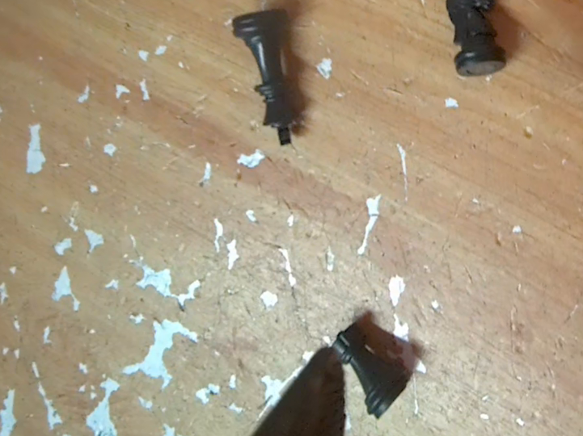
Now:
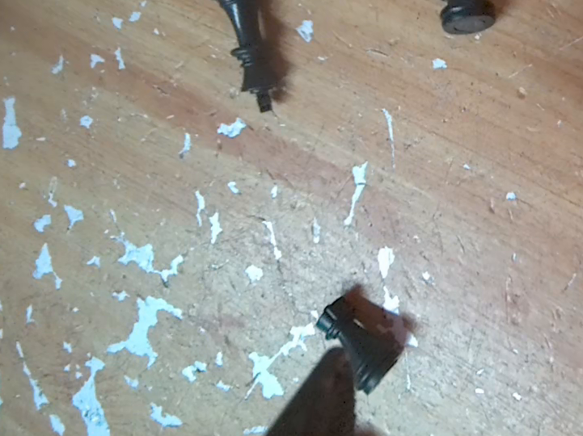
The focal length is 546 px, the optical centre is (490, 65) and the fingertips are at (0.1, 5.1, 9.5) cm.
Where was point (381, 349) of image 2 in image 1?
[391, 374]
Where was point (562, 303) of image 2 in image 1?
[564, 332]
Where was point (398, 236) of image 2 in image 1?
[408, 265]
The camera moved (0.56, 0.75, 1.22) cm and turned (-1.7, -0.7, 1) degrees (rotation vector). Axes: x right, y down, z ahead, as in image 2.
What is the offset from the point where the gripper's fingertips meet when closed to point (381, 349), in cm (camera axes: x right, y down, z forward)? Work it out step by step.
In image 1: (391, 374)
Lens distortion: small
With the camera's turn undone = (391, 374) rotated by (1.7, 0.7, -1) degrees = (405, 354)
Parallax in x = 405 − 381 = 24 px
Pixels from centre = 405 − 490 = -85 px
Depth = (focal length × move right − pixels from centre × move ahead) / parallax = (546 × 0.56 − (-85) × 1.22) / 24 = (305.76 − (-103.7)) / 24 = 409.46 / 24 = 17.1 cm
Right of the camera ≈ -3.4 cm
Down from the camera ≈ 8.3 cm
Offset = (right, down, depth) − fingertips = (-3.4, 8.3, 17.1) − (0.1, 5.1, 9.5) = (-3.5, 3.2, 7.6) cm
Between the fingers? no
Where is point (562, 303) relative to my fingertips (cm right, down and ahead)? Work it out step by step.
In image 1: (564, 332)
Lens distortion: small
With the camera's turn undone = (564, 332) rotated by (1.7, 0.7, -1) degrees = (574, 311)
Parallax in x = 574 − 562 = 12 px
Pixels from centre = 574 − 490 = 84 px
Depth = (focal length × move right − pixels from centre × move ahead) / parallax = (546 × 0.56 − 84 × 1.22) / 12 = (305.76 − 102.48) / 12 = 203.28 / 12 = 16.9 cm
Right of the camera ≈ 2.3 cm
Down from the camera ≈ 6.9 cm
Offset = (right, down, depth) − fingertips = (2.3, 6.9, 16.9) − (0.1, 5.1, 9.5) = (2.2, 1.8, 7.4) cm
Between the fingers? no
